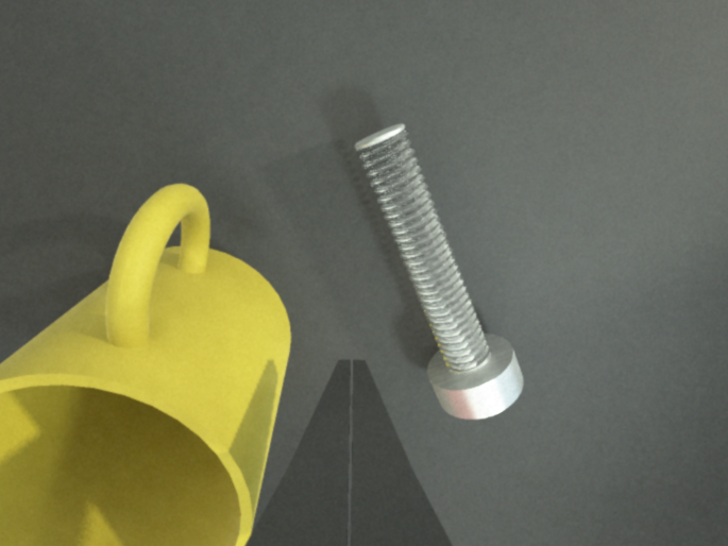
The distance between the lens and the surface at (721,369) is 229 millimetres.
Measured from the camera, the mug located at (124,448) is 187 millimetres away.
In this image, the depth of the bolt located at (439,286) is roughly 178 millimetres.
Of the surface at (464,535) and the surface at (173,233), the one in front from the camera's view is the surface at (173,233).
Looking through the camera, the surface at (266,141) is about 182 millimetres away.
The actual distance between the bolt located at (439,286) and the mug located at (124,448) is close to 143 millimetres.
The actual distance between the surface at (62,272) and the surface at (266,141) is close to 105 millimetres.
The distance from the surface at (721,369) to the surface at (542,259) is 115 millimetres.
